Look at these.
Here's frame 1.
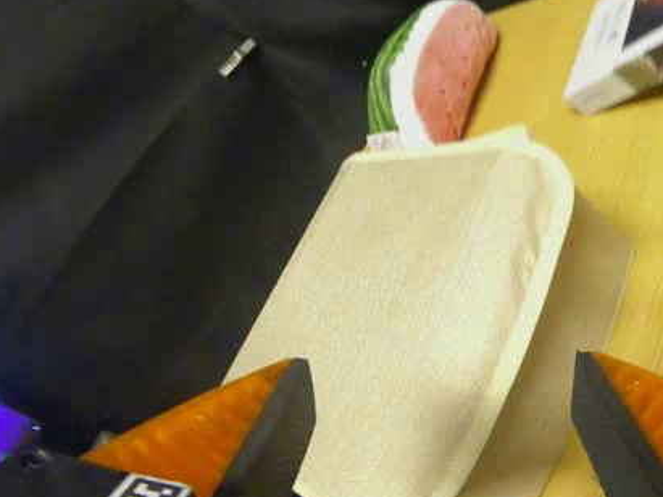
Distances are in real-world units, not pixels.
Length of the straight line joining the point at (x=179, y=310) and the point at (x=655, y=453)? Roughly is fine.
1065mm

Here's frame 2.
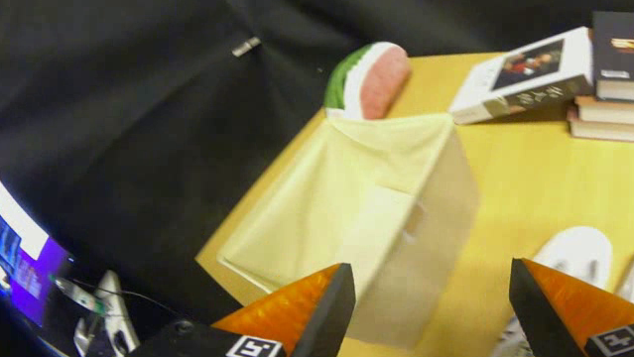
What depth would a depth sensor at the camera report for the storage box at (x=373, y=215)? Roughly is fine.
496mm

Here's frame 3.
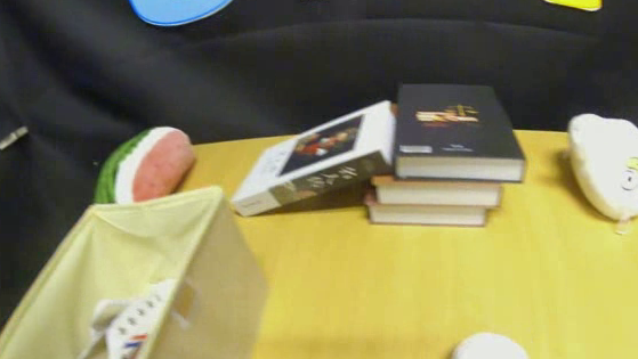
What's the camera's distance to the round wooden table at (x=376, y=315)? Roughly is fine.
384mm

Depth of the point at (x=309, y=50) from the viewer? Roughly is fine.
759mm

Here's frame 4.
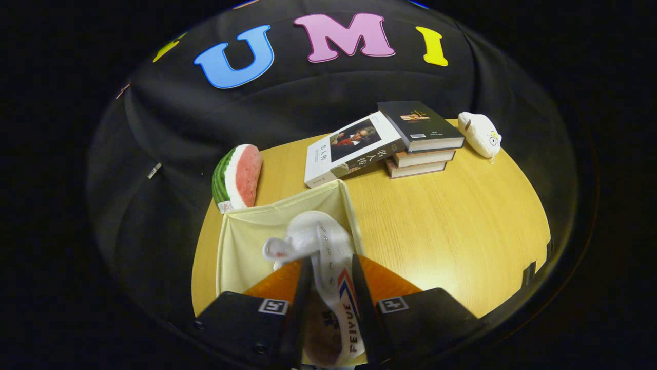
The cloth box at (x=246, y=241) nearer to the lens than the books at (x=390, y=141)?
yep

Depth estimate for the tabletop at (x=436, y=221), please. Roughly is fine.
313mm

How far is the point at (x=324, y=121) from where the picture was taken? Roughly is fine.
629mm

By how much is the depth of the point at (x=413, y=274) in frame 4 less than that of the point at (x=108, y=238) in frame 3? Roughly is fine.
146mm

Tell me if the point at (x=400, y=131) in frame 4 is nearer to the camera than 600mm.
yep

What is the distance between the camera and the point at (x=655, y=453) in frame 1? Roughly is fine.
86mm

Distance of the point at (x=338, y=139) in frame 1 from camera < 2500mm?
yep

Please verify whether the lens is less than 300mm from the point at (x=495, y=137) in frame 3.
nope

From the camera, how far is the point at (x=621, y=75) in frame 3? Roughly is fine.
646mm

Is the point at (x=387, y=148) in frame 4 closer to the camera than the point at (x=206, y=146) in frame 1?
yep

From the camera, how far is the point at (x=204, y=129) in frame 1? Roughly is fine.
1070mm

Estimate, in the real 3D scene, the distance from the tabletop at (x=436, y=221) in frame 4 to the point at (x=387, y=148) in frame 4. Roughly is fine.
213mm

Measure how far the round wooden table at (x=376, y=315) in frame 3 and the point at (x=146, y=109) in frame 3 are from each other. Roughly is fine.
799mm

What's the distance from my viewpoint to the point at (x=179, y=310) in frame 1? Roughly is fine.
1075mm

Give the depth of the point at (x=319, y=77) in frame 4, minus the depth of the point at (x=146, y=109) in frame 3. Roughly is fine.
-393mm

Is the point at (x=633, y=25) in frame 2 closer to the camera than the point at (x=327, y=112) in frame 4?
yep

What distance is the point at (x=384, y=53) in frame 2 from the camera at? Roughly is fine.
644mm

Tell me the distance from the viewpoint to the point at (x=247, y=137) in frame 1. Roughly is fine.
1098mm

